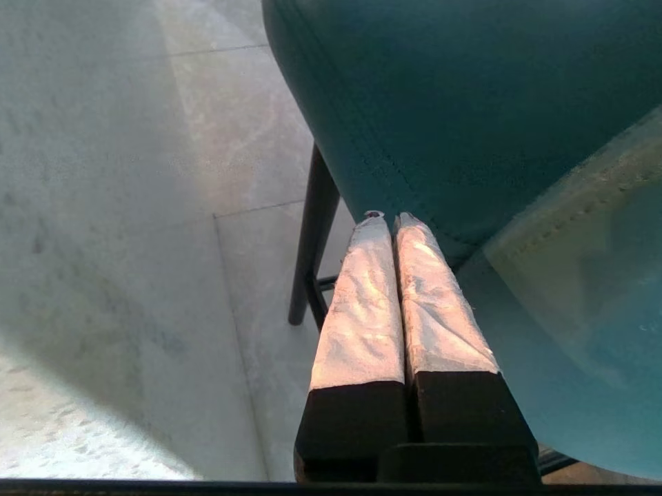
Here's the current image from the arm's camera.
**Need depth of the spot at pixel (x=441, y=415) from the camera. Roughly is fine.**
0.07 m

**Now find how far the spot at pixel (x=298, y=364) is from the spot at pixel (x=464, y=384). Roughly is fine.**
0.72 m

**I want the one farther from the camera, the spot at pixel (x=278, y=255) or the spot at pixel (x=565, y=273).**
the spot at pixel (x=278, y=255)

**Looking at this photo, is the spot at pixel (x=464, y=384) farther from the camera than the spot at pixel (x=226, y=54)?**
no

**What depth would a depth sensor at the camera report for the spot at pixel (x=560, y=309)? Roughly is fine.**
0.14 m

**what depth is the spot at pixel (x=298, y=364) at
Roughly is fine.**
0.77 m

